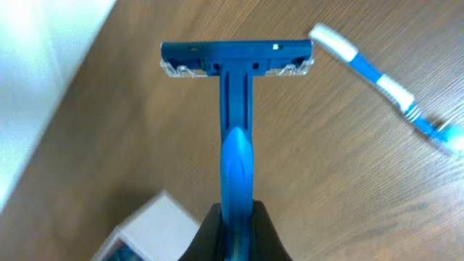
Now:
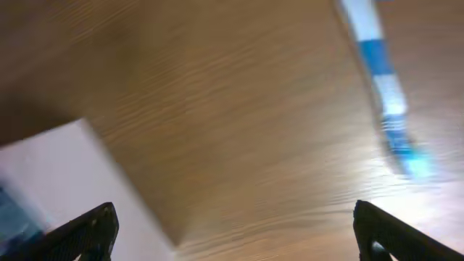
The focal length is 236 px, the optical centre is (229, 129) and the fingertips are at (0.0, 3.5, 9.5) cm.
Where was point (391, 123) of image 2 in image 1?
[413, 114]
